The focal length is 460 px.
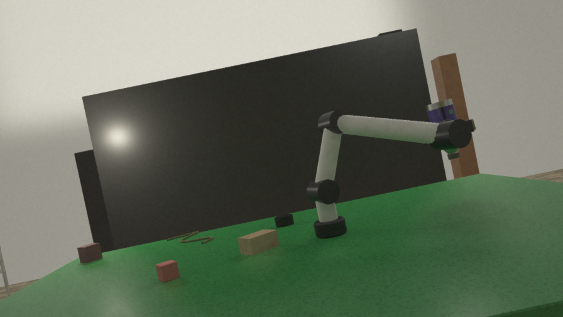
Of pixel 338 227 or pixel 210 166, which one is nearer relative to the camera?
pixel 338 227

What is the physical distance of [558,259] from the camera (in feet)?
1.973

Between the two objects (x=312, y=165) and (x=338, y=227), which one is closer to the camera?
(x=338, y=227)

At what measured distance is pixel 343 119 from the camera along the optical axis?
3.370 ft

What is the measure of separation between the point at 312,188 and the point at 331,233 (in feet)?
0.354

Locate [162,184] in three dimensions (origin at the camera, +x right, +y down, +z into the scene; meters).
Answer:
(-0.480, 0.105, 1.860)

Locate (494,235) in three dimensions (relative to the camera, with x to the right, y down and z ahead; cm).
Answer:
(35.6, 12.9, 77.2)

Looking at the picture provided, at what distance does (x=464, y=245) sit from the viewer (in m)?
0.750

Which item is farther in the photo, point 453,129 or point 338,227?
point 338,227

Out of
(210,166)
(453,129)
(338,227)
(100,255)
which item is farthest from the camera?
(210,166)

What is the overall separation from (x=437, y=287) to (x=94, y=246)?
1102 millimetres

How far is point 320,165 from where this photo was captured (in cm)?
104.0

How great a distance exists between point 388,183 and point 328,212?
2.998 feet

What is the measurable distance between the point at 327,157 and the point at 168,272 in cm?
41.5

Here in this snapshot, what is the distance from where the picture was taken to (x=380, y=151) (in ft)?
6.149

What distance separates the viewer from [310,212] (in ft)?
4.707

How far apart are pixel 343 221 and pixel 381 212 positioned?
0.664 feet

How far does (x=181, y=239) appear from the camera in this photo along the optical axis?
139.3 cm

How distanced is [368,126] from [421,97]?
986 millimetres

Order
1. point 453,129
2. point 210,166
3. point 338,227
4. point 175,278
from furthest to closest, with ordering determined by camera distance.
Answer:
point 210,166 > point 338,227 > point 175,278 > point 453,129

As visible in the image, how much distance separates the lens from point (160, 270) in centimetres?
92.5

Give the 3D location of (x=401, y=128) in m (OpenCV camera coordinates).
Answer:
(0.242, -0.060, 0.935)

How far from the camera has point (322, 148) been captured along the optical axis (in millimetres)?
1045
